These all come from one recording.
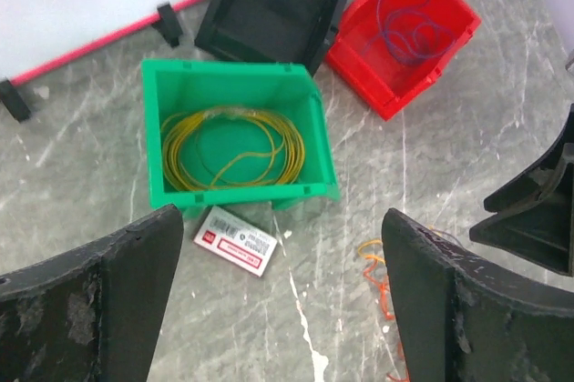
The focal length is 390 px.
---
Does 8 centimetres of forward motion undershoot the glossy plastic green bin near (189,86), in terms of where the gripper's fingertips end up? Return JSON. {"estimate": true}
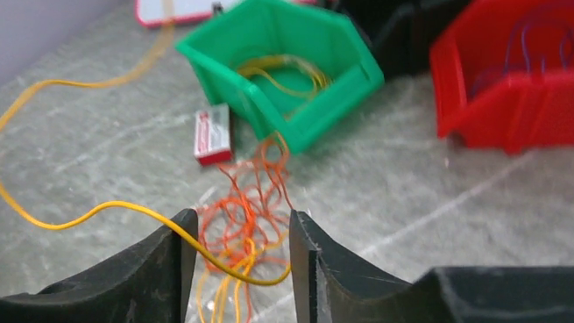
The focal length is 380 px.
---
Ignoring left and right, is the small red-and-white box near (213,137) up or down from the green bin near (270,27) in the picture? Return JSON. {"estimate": "down"}
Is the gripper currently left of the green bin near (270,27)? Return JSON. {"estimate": true}
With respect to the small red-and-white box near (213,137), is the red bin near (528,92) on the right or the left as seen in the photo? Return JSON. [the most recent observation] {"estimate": "right"}
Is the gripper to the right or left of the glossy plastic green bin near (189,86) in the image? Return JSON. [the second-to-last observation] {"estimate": "right"}
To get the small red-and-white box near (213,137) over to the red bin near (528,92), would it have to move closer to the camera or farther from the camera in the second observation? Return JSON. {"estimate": "closer"}
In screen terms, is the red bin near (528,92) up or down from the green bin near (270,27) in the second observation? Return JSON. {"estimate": "down"}
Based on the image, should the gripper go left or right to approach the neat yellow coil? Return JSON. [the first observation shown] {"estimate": "left"}
